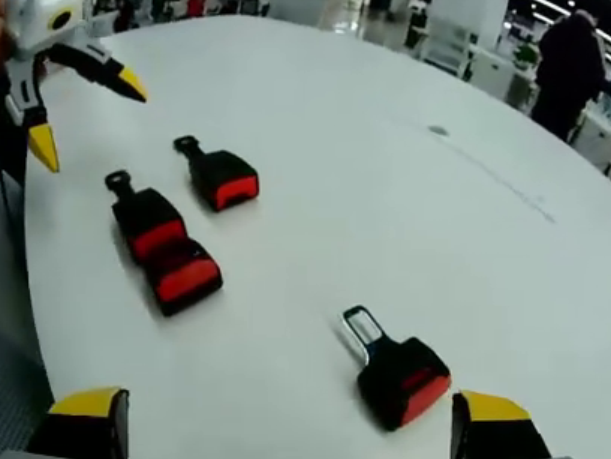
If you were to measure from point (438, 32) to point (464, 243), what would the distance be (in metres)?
3.640

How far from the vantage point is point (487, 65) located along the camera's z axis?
236.9 cm

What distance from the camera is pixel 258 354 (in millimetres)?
203

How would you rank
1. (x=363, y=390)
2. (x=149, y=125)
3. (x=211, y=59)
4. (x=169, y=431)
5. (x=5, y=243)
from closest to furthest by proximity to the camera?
(x=169, y=431) < (x=363, y=390) < (x=5, y=243) < (x=149, y=125) < (x=211, y=59)

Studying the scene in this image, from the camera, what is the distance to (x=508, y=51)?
10.907ft

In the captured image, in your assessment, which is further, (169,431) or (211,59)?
(211,59)

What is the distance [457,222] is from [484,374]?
0.182m

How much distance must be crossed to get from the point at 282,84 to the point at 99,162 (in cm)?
39.1

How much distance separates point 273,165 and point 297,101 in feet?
0.738

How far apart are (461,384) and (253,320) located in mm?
167

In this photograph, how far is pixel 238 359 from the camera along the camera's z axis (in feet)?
0.650

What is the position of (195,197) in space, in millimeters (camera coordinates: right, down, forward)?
(-112, -34, 311)

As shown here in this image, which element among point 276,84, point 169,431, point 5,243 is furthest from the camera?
point 276,84

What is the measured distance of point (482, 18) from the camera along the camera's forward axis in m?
3.348

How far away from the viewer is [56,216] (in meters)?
0.264

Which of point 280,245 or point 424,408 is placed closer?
point 424,408

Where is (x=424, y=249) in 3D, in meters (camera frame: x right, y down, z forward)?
(0.118, 0.019, 0.299)

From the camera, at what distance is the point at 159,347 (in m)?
0.193

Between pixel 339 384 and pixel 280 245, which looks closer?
pixel 339 384

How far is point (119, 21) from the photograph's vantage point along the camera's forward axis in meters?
3.232

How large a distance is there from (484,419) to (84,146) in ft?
1.669

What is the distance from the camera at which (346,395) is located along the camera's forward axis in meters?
0.189

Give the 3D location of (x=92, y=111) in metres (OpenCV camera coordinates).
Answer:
(-0.382, -0.221, 0.457)
